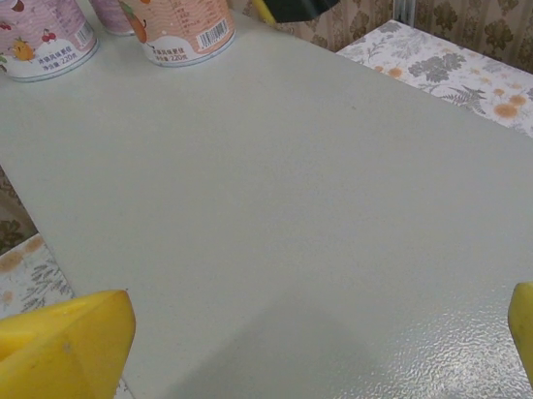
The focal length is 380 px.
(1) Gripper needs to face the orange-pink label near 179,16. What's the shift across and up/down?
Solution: Left: 9.4 cm, then up: 5.2 cm
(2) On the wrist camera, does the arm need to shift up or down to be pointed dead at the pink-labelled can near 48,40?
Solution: Up
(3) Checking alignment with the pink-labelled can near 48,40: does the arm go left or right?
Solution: Left
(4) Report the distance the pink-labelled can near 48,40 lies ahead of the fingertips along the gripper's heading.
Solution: 22.0 cm
